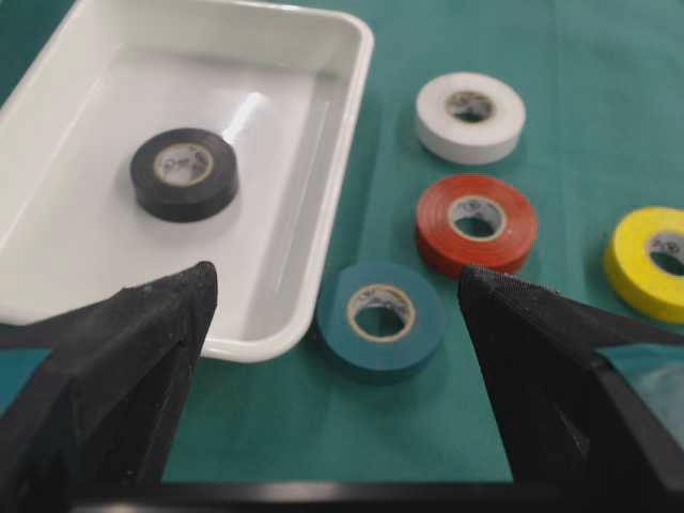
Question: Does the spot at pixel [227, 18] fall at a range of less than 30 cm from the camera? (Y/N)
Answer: N

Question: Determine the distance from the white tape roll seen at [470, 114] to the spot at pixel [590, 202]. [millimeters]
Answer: 106 mm

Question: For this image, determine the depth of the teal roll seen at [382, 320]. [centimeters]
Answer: 38.7 cm

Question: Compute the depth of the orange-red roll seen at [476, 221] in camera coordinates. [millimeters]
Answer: 434 mm

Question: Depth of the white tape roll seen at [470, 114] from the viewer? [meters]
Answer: 0.492 m

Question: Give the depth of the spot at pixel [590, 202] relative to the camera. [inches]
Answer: 17.6 in

